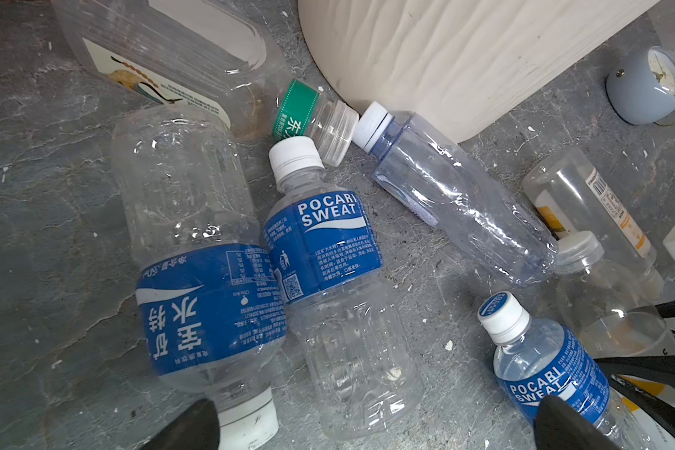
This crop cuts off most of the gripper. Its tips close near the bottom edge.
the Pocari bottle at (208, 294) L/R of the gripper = left
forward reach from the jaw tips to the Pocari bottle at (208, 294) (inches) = 2.3
